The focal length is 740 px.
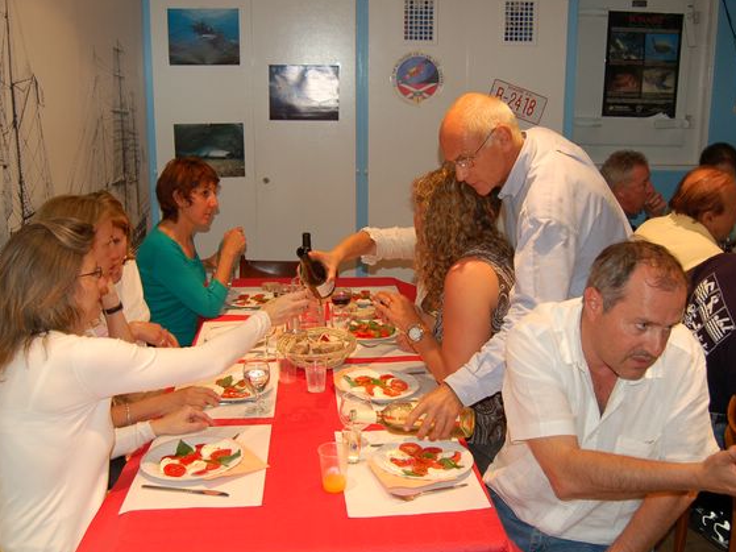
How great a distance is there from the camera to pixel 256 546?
64.5 inches

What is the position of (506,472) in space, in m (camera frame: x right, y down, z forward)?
(0.39, 0.56, 2.10)

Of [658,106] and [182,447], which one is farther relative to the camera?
[658,106]

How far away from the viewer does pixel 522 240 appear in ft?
8.11

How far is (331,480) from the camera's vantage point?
185 centimetres

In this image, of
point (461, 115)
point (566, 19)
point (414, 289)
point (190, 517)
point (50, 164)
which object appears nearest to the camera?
point (190, 517)

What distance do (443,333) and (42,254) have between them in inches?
50.1

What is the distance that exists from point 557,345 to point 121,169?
3349mm

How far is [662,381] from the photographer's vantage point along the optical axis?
6.02ft

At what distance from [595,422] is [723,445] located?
1.13 m

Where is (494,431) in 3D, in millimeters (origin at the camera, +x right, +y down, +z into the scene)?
(440, 539, 2575)

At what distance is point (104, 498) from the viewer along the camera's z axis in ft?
6.45

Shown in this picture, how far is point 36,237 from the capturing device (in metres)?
1.90

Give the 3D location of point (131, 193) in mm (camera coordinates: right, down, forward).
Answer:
(-1495, -526, 4721)

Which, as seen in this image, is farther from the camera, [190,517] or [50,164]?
[50,164]

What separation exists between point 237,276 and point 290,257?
0.90 metres

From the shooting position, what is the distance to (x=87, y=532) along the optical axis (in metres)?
1.76

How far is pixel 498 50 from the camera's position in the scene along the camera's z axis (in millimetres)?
5139

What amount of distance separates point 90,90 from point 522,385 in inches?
116

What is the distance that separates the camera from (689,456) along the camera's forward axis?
72.3 inches

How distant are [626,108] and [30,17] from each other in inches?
173

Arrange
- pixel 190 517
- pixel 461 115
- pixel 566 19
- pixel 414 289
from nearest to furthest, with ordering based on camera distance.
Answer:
pixel 190 517 < pixel 461 115 < pixel 414 289 < pixel 566 19

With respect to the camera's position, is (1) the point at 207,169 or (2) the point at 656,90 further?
(2) the point at 656,90
